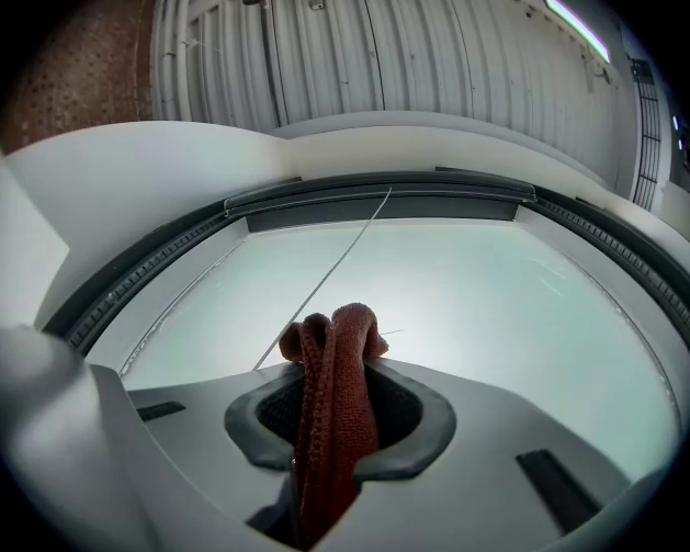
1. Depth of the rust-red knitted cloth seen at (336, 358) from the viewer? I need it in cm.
7.8 cm
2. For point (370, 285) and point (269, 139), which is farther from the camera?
point (269, 139)
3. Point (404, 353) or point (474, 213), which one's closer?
point (404, 353)
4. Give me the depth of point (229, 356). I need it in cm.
13.8 cm
